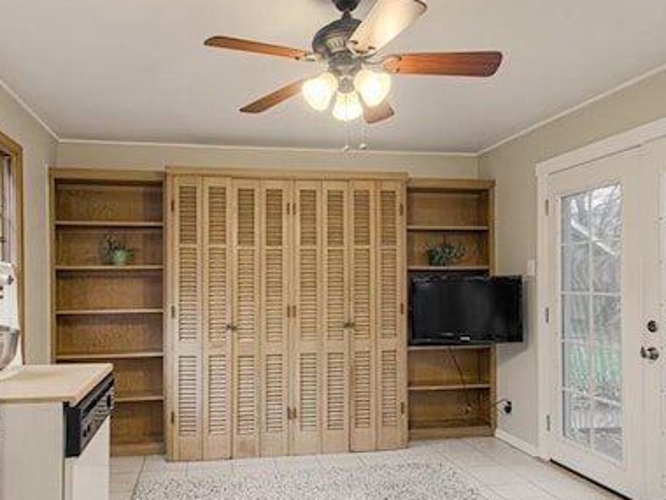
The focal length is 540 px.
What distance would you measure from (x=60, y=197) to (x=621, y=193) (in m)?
4.04

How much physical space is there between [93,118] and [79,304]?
1.50 m

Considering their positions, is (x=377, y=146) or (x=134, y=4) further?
(x=377, y=146)

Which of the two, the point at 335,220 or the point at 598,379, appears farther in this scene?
the point at 335,220

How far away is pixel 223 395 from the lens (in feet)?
13.2

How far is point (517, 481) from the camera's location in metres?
3.59

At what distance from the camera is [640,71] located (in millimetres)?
3164

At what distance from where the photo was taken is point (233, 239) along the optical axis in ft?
13.6

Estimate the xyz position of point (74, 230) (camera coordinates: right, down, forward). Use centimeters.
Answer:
(-211, -15, 429)

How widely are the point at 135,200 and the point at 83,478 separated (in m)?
3.00

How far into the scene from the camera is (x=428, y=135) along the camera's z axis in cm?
445

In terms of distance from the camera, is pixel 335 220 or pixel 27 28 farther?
pixel 335 220

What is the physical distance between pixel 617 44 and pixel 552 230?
1.51 m

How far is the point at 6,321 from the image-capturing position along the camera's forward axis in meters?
2.78

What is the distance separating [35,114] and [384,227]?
2.67m

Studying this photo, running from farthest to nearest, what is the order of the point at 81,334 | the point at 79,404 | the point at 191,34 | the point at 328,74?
the point at 81,334 → the point at 191,34 → the point at 328,74 → the point at 79,404

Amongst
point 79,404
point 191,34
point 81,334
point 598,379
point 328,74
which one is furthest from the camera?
point 81,334

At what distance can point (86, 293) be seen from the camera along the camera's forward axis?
169 inches

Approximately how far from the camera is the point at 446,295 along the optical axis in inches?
174

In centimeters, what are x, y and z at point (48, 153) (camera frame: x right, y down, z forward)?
(-215, -72, 399)

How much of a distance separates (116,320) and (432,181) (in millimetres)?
2910

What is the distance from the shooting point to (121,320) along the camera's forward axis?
433cm

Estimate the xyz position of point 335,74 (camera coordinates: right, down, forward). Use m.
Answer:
(0.01, -0.70, 2.24)
